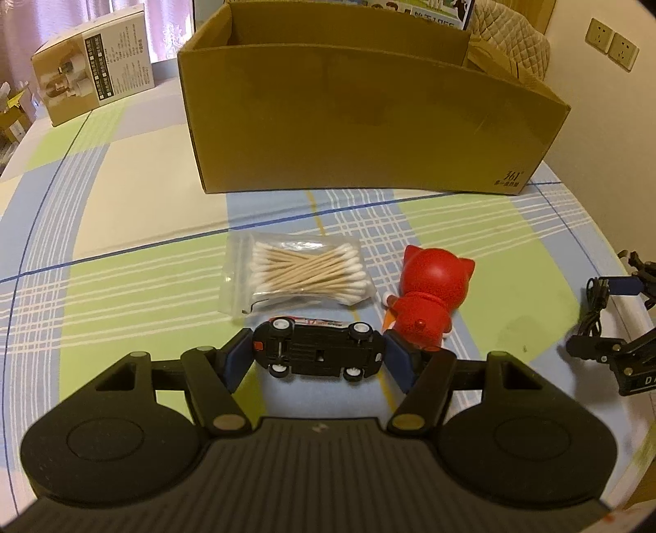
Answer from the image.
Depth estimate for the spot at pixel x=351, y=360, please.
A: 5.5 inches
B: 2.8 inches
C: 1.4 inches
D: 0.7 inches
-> A
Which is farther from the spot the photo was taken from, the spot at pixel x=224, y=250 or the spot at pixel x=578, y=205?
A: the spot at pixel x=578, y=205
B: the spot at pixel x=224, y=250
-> A
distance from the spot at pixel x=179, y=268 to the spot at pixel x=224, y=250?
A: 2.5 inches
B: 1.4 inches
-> B
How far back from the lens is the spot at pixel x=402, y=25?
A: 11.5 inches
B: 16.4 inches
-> A
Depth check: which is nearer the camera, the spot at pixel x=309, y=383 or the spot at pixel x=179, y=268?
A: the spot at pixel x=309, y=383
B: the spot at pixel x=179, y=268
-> A
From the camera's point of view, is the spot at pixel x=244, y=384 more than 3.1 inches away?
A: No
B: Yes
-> B
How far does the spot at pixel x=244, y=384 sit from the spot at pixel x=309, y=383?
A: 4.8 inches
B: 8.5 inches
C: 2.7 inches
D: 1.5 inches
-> D
